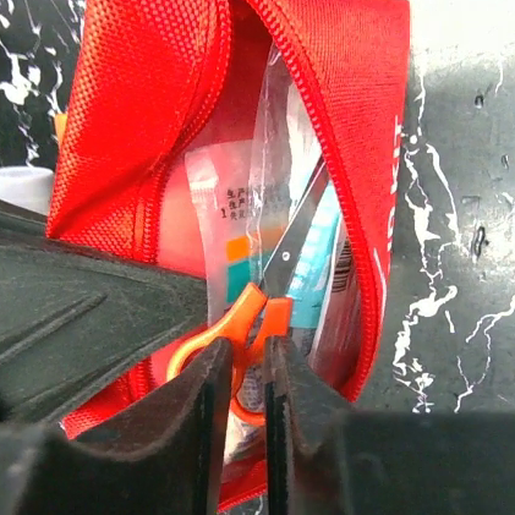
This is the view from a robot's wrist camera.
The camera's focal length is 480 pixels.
Query: Taking the red pouch at pixel column 173, row 61 as the fixed target, in which direction, right or left, must the scissors at pixel column 266, row 296 travel within the frame?
a. right
b. left
Result: b
Query: Does moving the red pouch at pixel column 173, row 61 to where the scissors at pixel column 266, row 296 is mean moving it farther from the camera or closer to the camera?
a. farther
b. closer
Result: a
Query: To head to the scissors at pixel column 266, row 296, should the red pouch at pixel column 173, row 61 move down or up in the image?
a. up
b. down
Result: b
